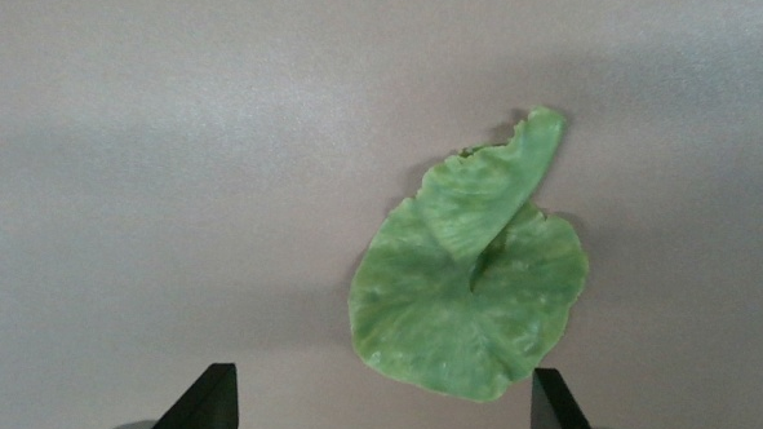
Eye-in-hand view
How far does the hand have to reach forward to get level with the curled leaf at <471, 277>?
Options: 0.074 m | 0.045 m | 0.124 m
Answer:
0.074 m
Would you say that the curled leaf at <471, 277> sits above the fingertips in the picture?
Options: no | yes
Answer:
yes
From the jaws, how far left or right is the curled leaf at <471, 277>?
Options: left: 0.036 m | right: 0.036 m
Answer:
right: 0.036 m
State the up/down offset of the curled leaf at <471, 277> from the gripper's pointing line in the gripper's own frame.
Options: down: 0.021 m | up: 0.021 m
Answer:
up: 0.021 m
